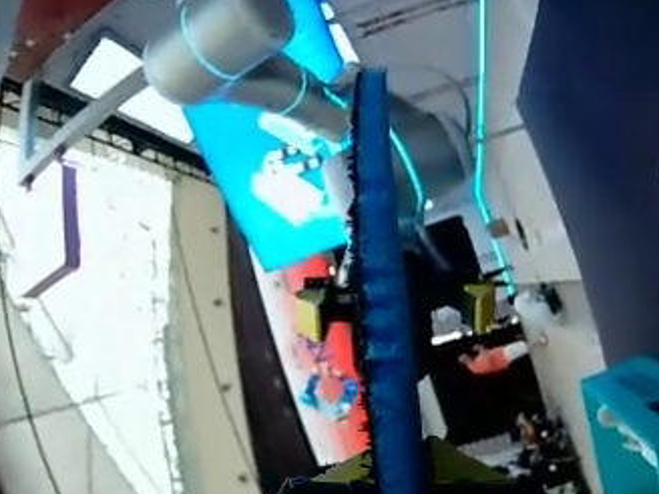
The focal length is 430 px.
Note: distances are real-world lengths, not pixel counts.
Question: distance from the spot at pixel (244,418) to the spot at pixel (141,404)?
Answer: 6.3 ft.

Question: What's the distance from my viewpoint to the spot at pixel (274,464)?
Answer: 21.2 ft.

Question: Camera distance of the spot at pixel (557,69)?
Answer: 2.0 ft.

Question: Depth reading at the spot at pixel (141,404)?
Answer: 15.8 ft.

